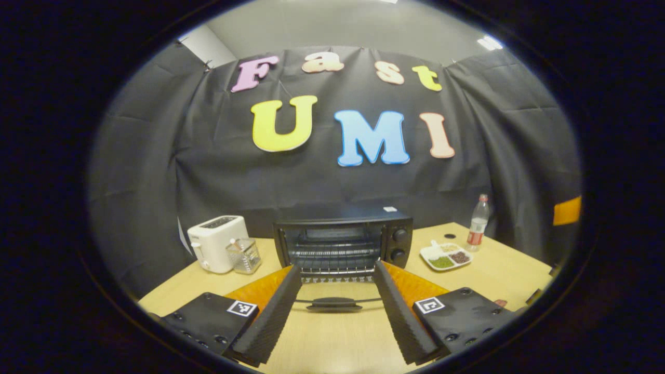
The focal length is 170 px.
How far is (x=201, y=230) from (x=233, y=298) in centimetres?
47.7

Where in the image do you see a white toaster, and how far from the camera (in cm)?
[215, 241], 38.9 cm

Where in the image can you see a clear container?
[244, 254]

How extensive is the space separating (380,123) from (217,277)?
1.03 meters

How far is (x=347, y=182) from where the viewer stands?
0.77m

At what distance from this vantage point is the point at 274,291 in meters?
0.09

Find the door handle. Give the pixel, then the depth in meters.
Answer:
[333,304], 0.261 meters

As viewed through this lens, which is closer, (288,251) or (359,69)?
(288,251)

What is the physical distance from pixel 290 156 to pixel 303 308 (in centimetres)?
68.2

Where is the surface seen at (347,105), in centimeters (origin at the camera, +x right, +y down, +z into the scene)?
(7.8, -50.6, 76.6)

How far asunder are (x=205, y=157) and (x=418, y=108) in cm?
125.2

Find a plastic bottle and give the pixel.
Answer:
(478,223)

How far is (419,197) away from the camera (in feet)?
2.56

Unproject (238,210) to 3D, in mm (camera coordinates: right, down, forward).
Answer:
(-472, 115, 733)

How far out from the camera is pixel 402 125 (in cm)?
77.6

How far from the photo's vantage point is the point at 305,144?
0.75 meters

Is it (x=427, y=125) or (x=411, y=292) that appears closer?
(x=411, y=292)

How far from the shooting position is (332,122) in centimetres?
75.8

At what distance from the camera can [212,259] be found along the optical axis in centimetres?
37.3

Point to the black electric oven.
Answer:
[343,239]

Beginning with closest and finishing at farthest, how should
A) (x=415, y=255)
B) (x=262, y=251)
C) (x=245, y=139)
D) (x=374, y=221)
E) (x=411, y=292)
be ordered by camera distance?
(x=411, y=292), (x=374, y=221), (x=415, y=255), (x=262, y=251), (x=245, y=139)

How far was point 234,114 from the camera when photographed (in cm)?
71.6
